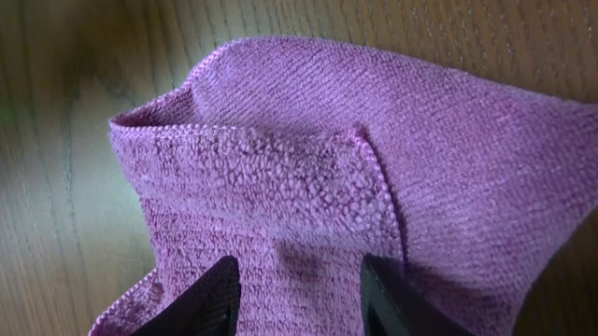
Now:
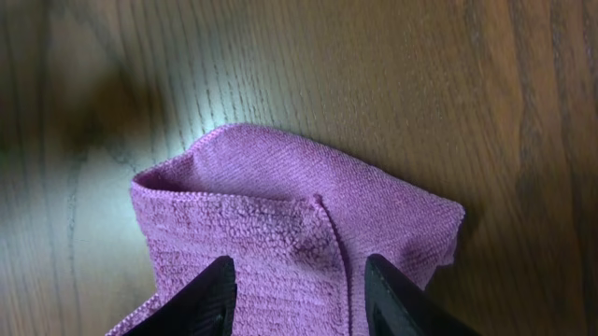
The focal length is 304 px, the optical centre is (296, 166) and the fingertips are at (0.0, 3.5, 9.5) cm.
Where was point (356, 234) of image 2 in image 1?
[426, 175]
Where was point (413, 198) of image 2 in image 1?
[532, 109]
